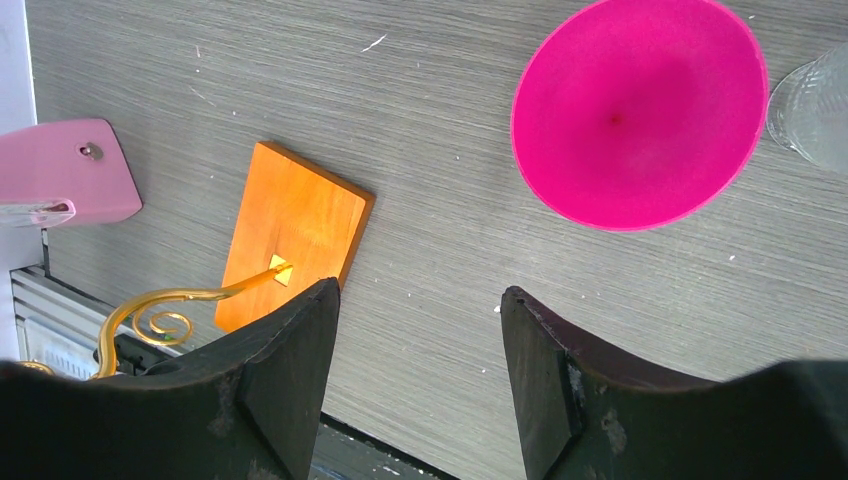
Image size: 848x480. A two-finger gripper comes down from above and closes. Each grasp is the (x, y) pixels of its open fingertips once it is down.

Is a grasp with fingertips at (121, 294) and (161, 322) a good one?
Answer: Yes

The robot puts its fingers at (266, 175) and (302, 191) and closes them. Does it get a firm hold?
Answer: No

